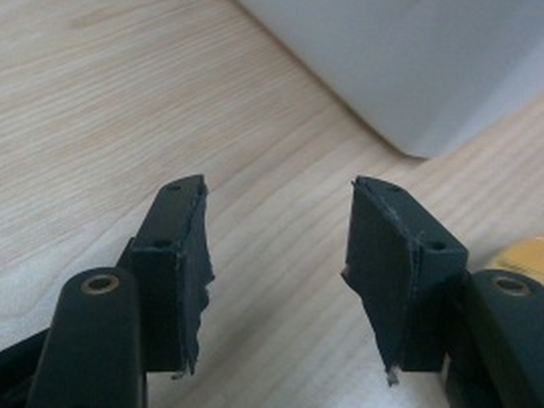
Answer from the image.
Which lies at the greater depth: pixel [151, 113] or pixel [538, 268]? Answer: pixel [151, 113]
